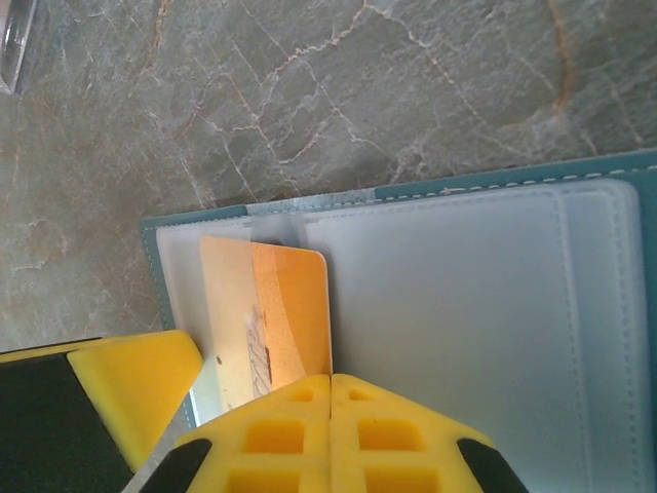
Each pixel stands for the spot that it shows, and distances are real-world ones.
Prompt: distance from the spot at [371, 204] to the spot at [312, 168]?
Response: 2.0 cm

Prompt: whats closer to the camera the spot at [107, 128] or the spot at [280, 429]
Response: the spot at [280, 429]

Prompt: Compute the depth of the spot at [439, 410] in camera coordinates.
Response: 8.5 cm

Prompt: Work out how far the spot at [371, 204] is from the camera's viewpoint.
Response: 8.9 cm

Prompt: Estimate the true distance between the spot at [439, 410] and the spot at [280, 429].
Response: 3.5 cm

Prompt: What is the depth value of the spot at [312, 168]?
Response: 10.0 cm

